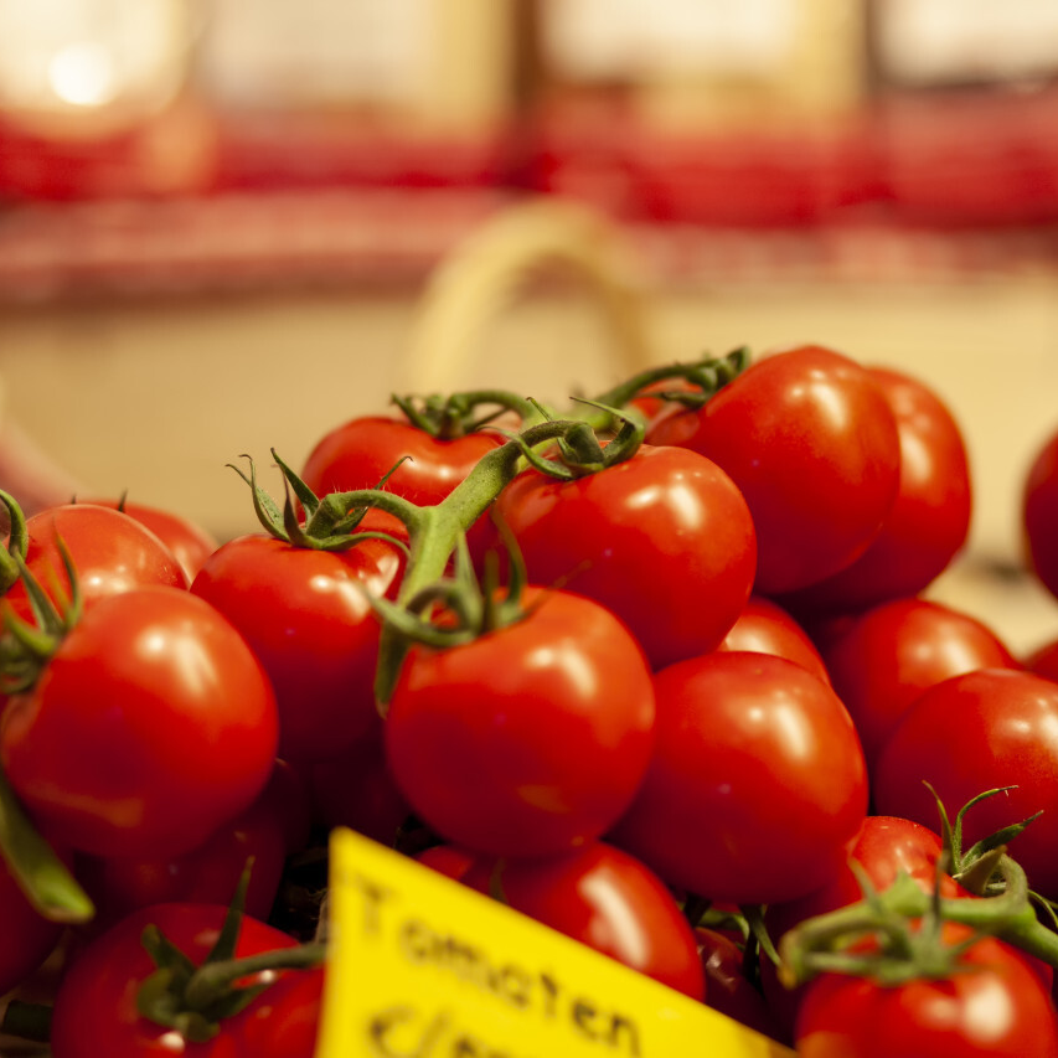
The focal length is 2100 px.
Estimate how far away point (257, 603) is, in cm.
36.8
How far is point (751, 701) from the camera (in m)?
0.37
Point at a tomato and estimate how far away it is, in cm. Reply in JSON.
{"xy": [595, 906], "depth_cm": 35.3}
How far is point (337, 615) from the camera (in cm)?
36.9
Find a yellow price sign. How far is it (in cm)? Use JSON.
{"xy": [488, 977], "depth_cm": 33.6}
